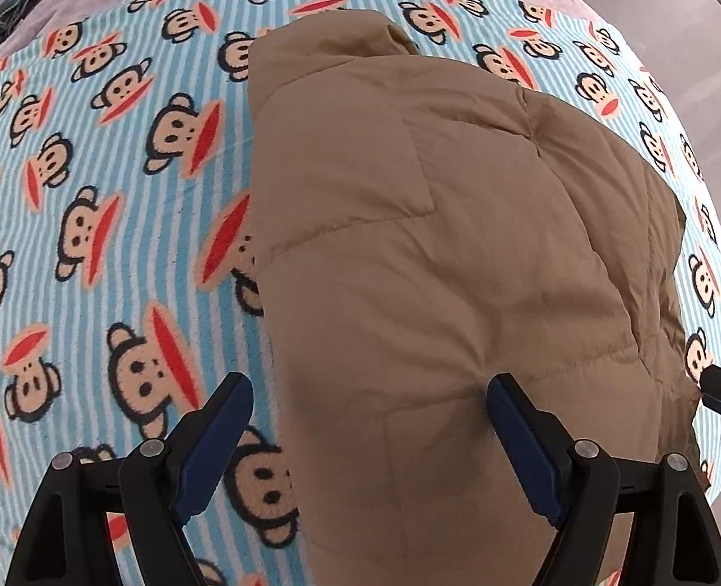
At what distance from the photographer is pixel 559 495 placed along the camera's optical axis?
0.191 feet

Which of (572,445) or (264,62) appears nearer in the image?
(572,445)

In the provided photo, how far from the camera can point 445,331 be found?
118mm

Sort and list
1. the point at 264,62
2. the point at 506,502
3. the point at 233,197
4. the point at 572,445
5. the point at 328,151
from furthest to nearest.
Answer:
the point at 233,197
the point at 264,62
the point at 328,151
the point at 506,502
the point at 572,445

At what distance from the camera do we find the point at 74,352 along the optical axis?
0.186m

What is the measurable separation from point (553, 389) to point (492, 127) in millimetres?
122

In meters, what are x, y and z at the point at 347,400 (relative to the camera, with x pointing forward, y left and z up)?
(0.115, 0.005, -0.037)

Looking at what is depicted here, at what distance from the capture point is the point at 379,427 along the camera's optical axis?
111 mm

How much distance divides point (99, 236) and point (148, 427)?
145 millimetres

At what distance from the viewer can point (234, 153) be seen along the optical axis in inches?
9.45

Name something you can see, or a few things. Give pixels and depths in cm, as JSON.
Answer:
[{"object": "blue-and-white striped blanket", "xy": [83, 213], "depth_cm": 21.1}, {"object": "folded tan padded jacket", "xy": [450, 259], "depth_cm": 12.3}]

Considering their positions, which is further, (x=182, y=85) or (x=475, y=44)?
(x=475, y=44)

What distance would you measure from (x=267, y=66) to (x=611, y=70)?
0.514m

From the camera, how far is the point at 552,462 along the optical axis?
66 mm

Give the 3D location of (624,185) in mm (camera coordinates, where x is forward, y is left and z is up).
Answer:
(139, -140, 56)

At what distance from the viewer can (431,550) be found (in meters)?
0.098

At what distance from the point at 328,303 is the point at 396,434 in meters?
0.052

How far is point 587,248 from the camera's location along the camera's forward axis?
0.131 m
